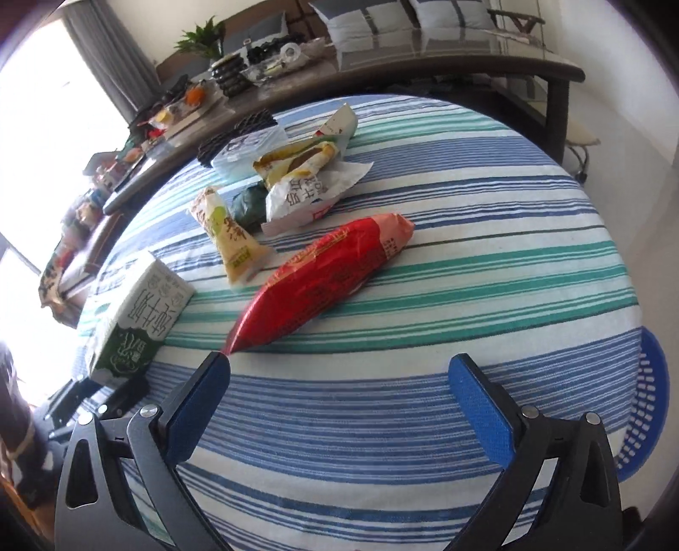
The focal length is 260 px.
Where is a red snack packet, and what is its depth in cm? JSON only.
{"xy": [338, 262], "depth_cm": 13.0}
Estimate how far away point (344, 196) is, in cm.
19.8
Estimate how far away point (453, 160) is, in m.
0.19
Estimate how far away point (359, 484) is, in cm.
9.2
